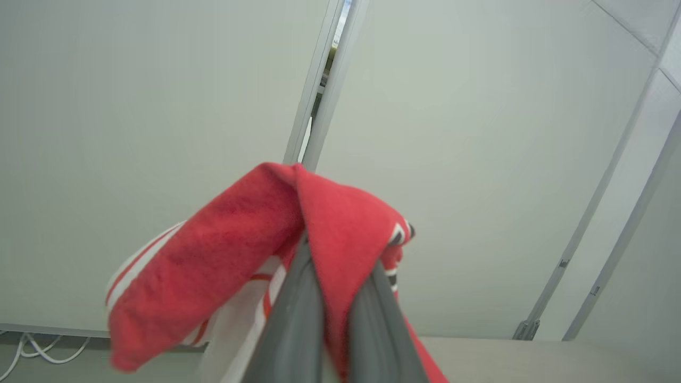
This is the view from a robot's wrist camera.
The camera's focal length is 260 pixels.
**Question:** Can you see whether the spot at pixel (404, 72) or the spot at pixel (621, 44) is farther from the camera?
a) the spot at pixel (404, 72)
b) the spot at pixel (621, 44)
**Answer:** b

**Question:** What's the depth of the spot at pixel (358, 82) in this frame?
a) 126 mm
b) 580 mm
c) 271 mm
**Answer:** b

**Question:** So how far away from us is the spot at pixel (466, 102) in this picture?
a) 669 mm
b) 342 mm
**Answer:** a

